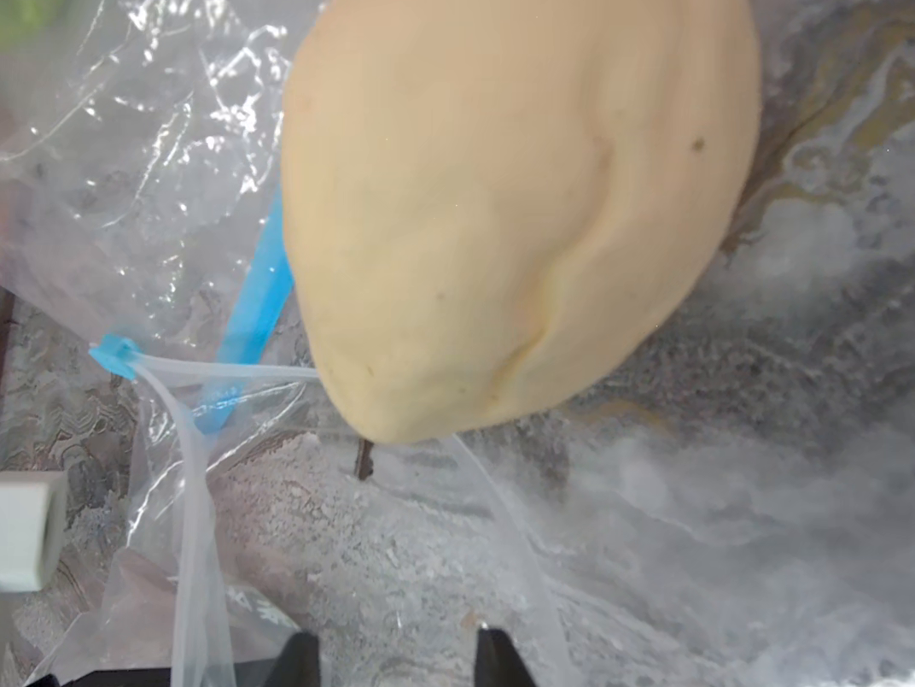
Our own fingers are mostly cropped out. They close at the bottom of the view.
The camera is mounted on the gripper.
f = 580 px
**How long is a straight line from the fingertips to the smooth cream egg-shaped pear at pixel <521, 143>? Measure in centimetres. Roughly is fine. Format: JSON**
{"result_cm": 8}

